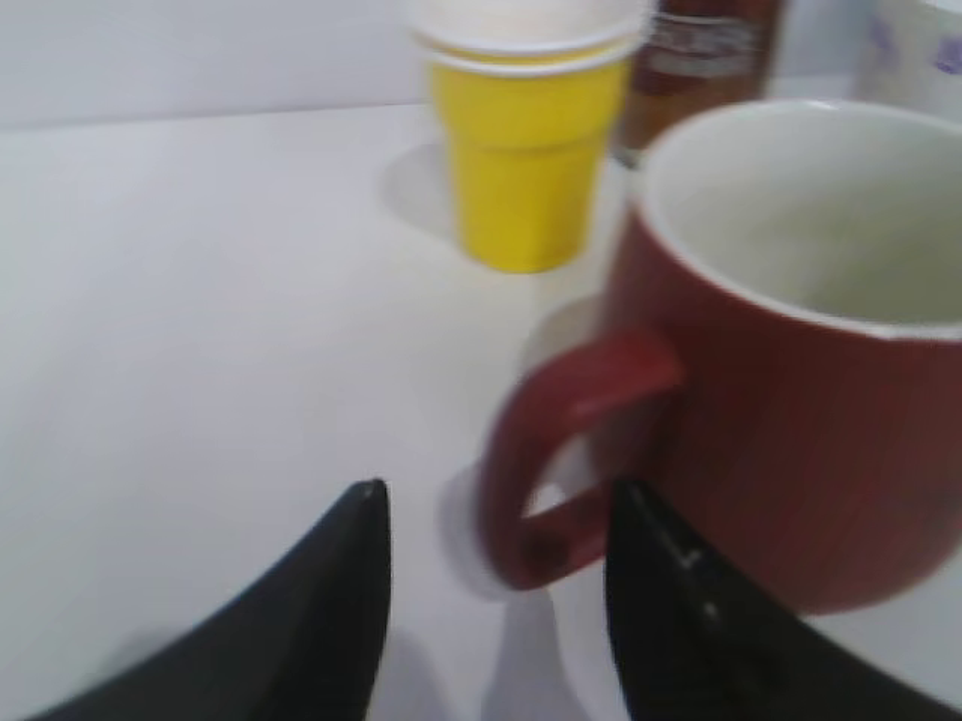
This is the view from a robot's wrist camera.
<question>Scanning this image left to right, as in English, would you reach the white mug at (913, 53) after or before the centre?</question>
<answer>After</answer>
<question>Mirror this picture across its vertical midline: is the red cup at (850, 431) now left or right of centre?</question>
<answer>Left</answer>
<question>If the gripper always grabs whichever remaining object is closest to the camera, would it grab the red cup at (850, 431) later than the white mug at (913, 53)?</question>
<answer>No</answer>
